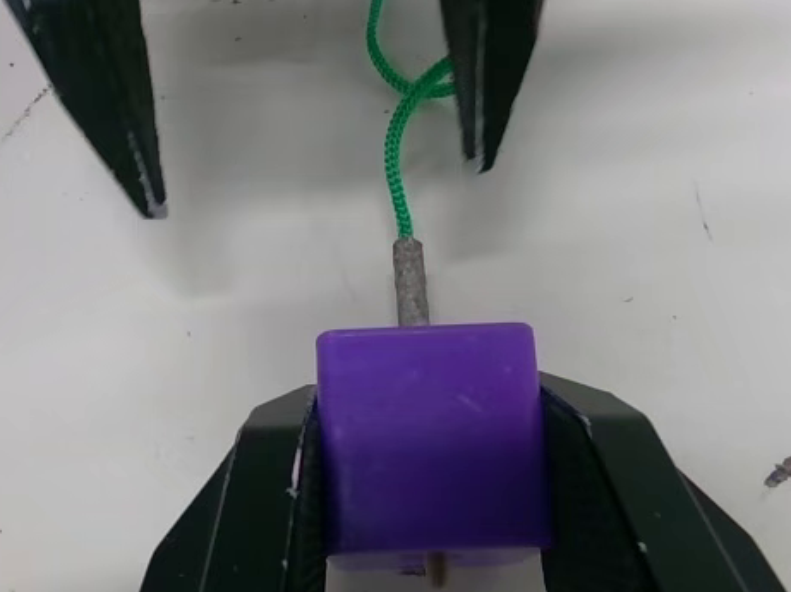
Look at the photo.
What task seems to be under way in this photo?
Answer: Threading a cord through a block
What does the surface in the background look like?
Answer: It is a plain white surface with a few dark marks and scuffs.
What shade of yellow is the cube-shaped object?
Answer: It's purple, not yellow
I want to know how far the purple block at 431,434 is from the camera. [cm] Just the number.
Answer: 8.1
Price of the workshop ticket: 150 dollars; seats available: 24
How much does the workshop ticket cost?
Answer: The workshop ticket costs 150 dollars.
how wide the purple block at 431,434 is in cm? Just the number.
Answer: 2.6
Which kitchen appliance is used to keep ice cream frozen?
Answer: A freezer
